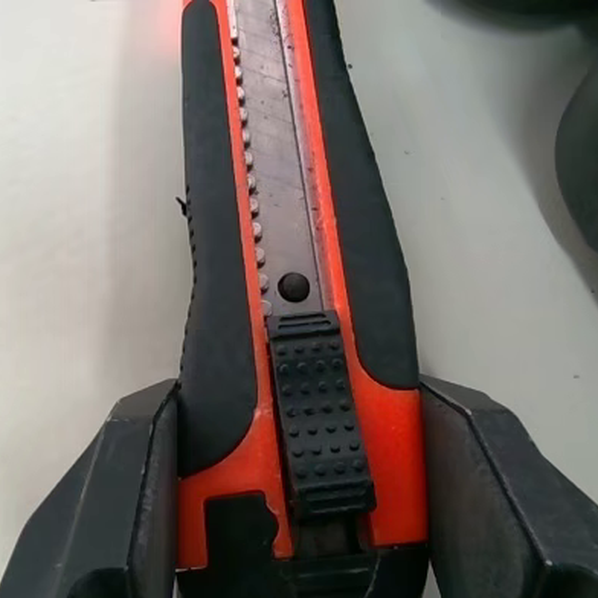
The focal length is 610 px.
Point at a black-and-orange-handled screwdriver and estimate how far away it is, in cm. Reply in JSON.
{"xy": [304, 557], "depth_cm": 8.3}
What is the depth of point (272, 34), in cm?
11.0
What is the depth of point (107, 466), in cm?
7.1
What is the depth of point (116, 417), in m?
0.081
